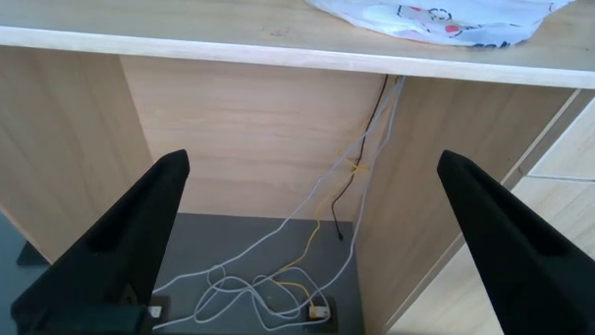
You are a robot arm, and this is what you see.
I'm trying to figure out how much farther back pixel (322, 151) is than pixel (189, 74). Any idea (millimeters)? No need to be exact.
Just about 194 mm.
What's the distance to pixel (323, 110) from the camera position (millimeters)? No need to be exact.
I'd say 963 mm.
If you stretched a string from pixel (364, 256) straight to pixel (322, 151), how long would it be (millimeters)? No need to be exact.
They're about 393 mm apart.
How far away from the viewer does pixel (153, 113) sit (millimeters)? No need to be exact.
971 mm.
How much more distant than pixel (359, 6) is pixel (409, 286) (millimeters)? No need to be exact.
Depth difference is 435 mm.
